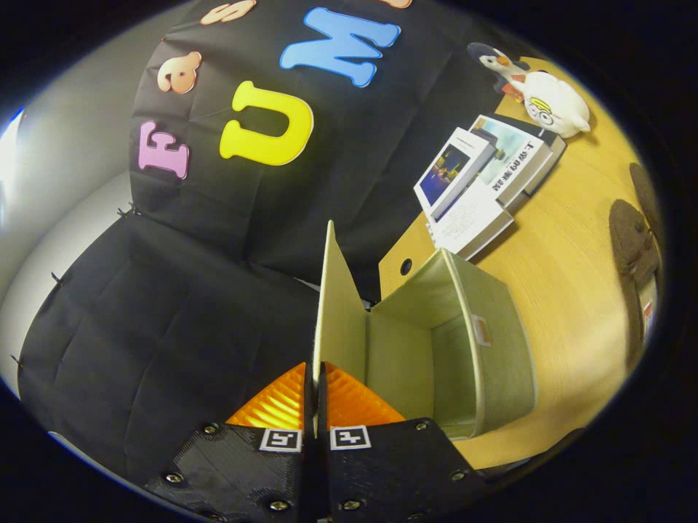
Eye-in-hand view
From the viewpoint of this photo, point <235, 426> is 5.9 cm away.
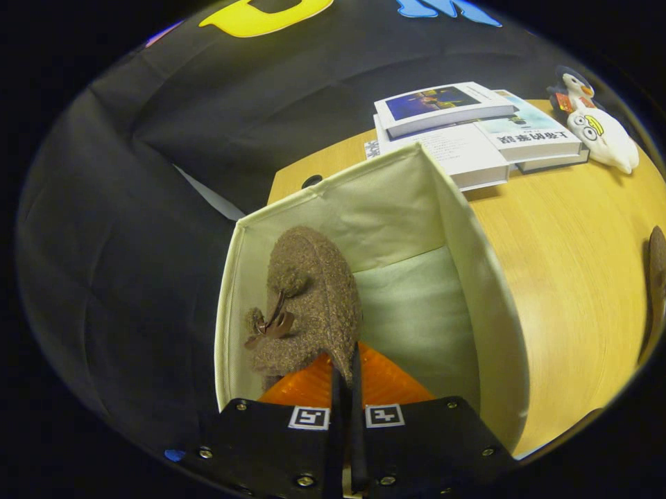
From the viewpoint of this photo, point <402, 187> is 18.4 cm away.
